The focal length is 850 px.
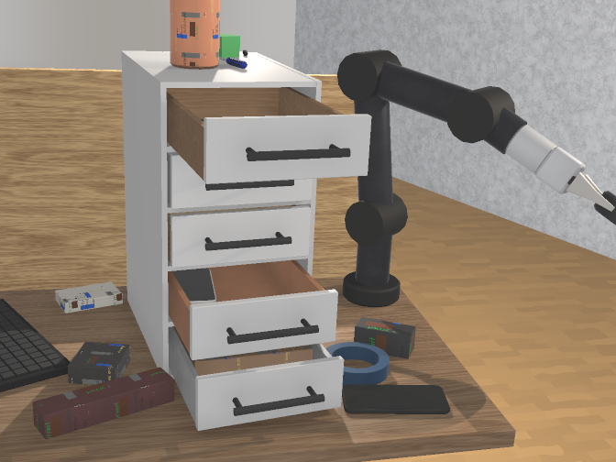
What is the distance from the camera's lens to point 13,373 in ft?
4.161

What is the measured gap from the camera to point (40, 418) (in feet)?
3.737

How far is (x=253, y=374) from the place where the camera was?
1.156 metres

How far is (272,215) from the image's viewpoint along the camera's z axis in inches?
49.72

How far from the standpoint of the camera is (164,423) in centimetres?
118.5

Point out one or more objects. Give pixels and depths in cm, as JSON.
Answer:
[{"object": "block", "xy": [229, 46], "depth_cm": 142.1}, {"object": "box", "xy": [386, 336], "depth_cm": 140.0}, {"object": "phone", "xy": [196, 285], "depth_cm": 137.9}]

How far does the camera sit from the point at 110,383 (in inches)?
47.71

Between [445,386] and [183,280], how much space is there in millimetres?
454

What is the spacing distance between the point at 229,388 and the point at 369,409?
0.705 ft

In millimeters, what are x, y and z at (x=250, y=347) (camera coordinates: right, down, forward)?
(-79, 162, 1181)

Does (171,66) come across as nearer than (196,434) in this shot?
No

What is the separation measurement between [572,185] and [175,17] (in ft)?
2.128

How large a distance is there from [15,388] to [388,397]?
548 millimetres

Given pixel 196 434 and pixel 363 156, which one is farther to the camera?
pixel 196 434

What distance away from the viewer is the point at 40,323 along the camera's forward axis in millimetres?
1473

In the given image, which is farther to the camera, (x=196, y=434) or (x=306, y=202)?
(x=306, y=202)

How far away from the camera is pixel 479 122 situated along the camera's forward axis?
4.463 feet

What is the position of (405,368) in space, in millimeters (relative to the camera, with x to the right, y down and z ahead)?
(158, 222, 1369)
